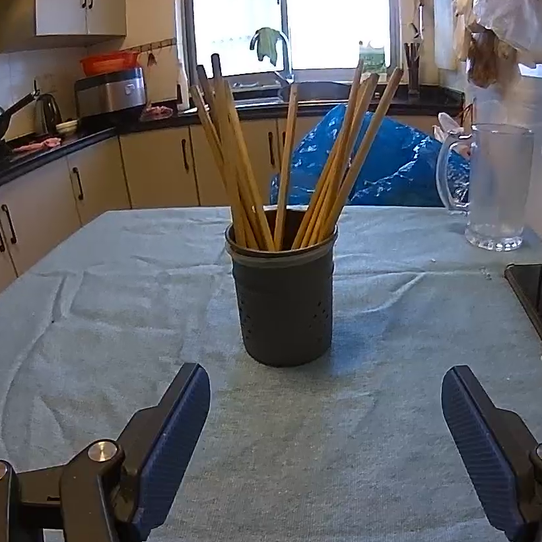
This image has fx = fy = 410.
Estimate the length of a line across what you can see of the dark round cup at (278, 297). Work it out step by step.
Real size: about 7.0 cm
Edge pixels: (237, 295), (332, 300)
Apparent size = sqrt((332 - 237)^2 + (300 - 295)^2) = 95 px
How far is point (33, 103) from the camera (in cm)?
148.3
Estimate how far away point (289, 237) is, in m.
0.324
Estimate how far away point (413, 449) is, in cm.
23.0
